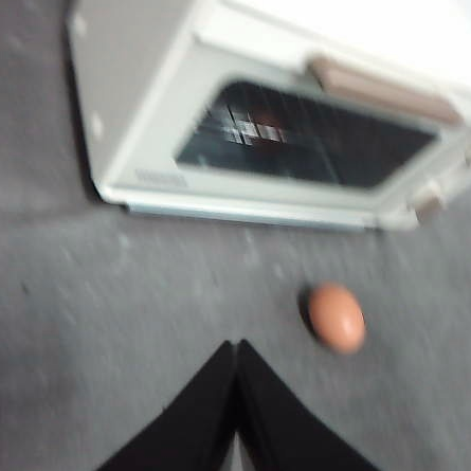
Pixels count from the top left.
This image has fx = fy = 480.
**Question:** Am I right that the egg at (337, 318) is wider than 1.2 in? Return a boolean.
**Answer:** True

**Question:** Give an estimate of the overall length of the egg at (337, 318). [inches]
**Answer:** About 2.6 in

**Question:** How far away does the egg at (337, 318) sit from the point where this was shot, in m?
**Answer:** About 0.410 m

